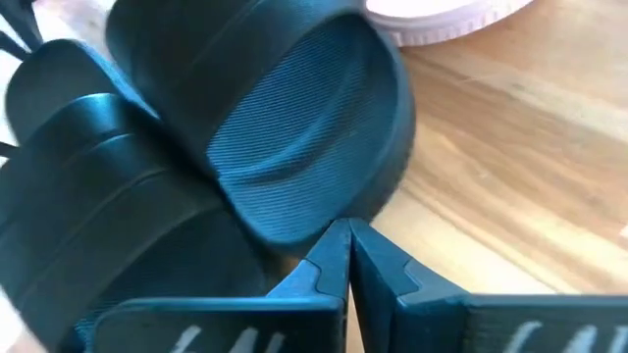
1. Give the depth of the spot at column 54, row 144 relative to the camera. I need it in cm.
11.9 cm
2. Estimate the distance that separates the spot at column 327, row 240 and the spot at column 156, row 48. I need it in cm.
9.9 cm
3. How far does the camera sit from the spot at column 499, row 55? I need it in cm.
15.1 cm
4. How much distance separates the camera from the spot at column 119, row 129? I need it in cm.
12.6 cm
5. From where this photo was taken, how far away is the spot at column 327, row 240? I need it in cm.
8.5 cm
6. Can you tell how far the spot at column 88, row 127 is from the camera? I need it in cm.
12.3 cm
